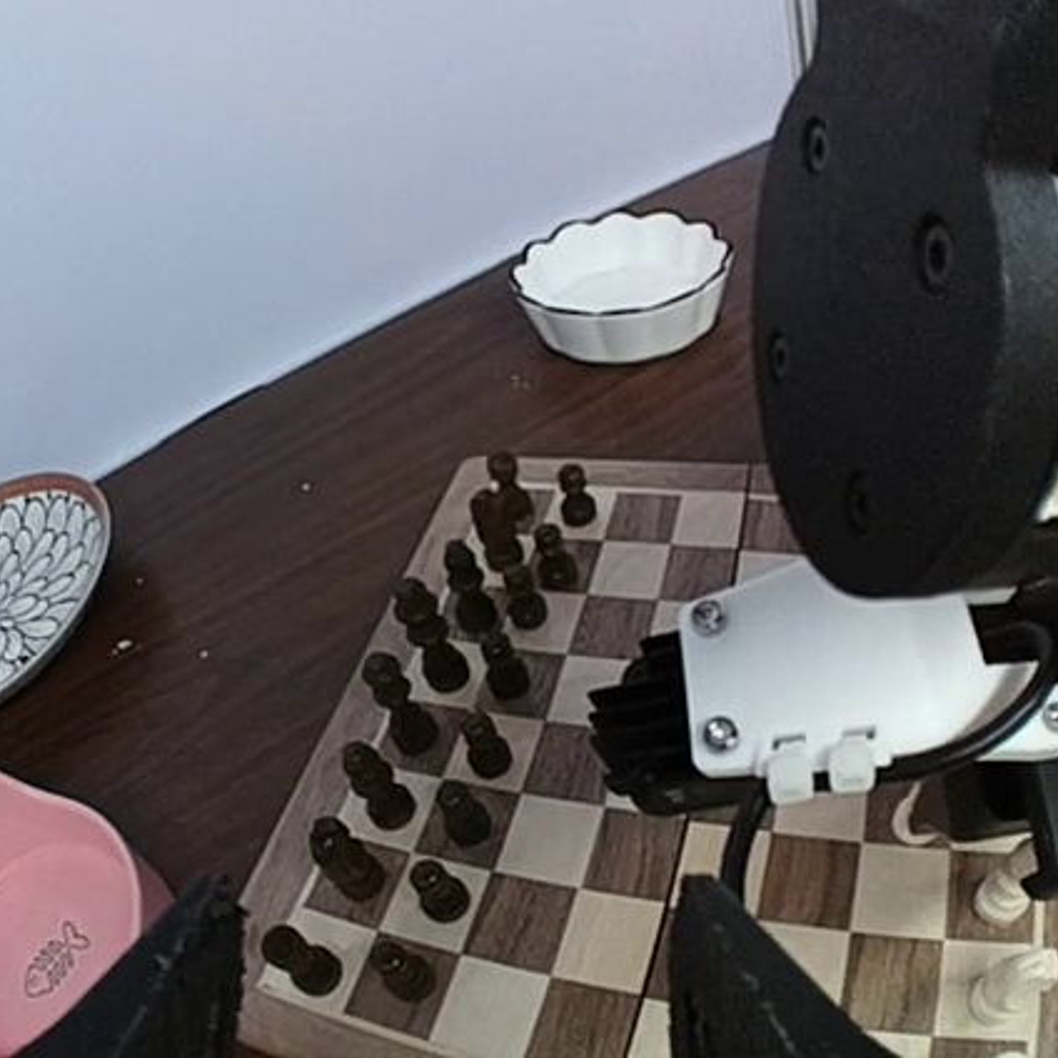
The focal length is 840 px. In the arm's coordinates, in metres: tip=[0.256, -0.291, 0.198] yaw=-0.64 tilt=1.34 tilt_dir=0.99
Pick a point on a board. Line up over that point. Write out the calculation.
Board: pixel (552, 969)
Where the gripper would land: below the image
Offset right in the image: about -0.007 m
Offset up in the image: about 0.046 m
Image right, in the arm's axes = (cos(yaw), sin(yaw)) = (cos(-0.64), sin(-0.64)) = (0.802, -0.597)
Image up, in the arm's axes = (-sin(yaw), cos(yaw)) = (0.597, 0.802)
Move = offset right * image right + offset up * image up = -0.007 * (0.802, -0.597) + 0.046 * (0.597, 0.802) = (0.022, 0.041) m
Goal = tip + move = (0.256, -0.291) + (0.022, 0.041) = (0.278, -0.250) m
Length of the move = sqrt(0.022^2 + 0.041^2) = 0.047 m
Lined up already (within 0.02 m)? 0.047 >= 0.02, so no
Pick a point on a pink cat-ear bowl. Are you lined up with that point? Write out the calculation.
Pink cat-ear bowl: pixel (23, 907)
Where the gripper would land: below the image
Offset right in the image: about -0.230 m
Offset up in the image: about 0.078 m
Image right, in the arm's axes = (cos(yaw), sin(yaw)) = (cos(-0.64), sin(-0.64)) = (0.802, -0.597)
Image up, in the arm's axes = (-sin(yaw), cos(yaw)) = (0.597, 0.802)
Move = offset right * image right + offset up * image up = -0.230 * (0.802, -0.597) + 0.078 * (0.597, 0.802) = (-0.138, 0.200) m
Goal = tip + move = (0.256, -0.291) + (-0.138, 0.200) = (0.118, -0.091) m
Length of the move = sqrt((-0.138)^2 + 0.200^2) = 0.243 m
Lined up (within 0.02 m)? 0.243 >= 0.02, so no
